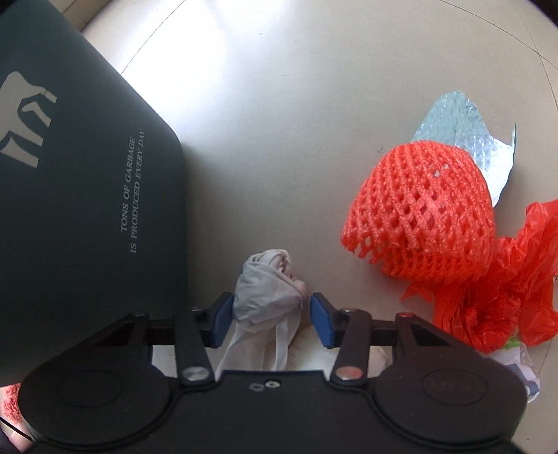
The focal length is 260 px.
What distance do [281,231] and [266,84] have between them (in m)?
0.107

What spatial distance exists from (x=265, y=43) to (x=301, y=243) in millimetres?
168

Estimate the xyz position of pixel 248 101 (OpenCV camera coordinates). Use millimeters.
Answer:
(-18, -94, 164)

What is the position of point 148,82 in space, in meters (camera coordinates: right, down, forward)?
(-0.120, -0.148, 0.195)

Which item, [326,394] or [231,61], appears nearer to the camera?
[326,394]

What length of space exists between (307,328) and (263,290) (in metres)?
0.050

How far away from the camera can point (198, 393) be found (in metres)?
0.050

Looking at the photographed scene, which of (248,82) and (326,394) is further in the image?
(248,82)

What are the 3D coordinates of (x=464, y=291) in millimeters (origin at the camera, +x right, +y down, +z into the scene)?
(109, 31, 117)

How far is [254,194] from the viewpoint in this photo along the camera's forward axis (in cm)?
15.4

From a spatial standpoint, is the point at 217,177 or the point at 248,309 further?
the point at 217,177

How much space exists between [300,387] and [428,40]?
25.5 cm

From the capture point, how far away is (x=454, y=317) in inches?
4.62

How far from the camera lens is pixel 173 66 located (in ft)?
0.626

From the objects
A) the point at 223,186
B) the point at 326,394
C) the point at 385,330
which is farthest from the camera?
the point at 223,186

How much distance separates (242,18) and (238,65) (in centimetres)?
7.9

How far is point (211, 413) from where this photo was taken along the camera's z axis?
44 mm

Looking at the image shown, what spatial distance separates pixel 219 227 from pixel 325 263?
6.7 centimetres

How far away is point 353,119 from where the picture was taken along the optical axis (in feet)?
0.480

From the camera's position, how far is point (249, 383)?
0.054m

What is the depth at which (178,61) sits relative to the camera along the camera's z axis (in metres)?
0.191

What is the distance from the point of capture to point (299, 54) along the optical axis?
163 millimetres

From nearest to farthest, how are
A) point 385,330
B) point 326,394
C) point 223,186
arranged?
point 326,394, point 385,330, point 223,186
